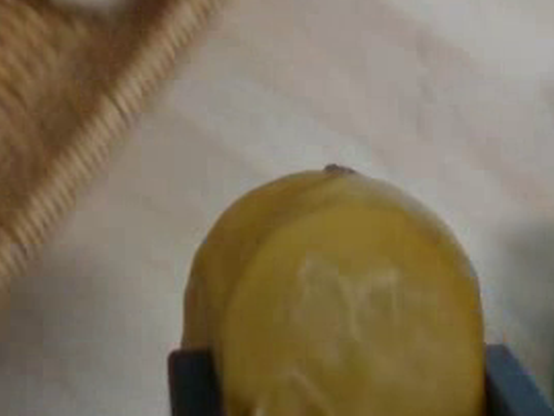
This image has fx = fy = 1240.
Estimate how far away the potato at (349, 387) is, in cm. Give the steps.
Actual size ≈ 3.7 cm
Opposite edges: (223, 395), (483, 380)
Size in pixels = √((483 - 223)² + (395 - 380)²) = 260 px
Depth = focal length × actual size / size in pixels = 1240 × 3.7 / 260 = 17.6 cm
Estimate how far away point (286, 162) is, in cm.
40.1
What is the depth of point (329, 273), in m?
0.174
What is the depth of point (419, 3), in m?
0.414
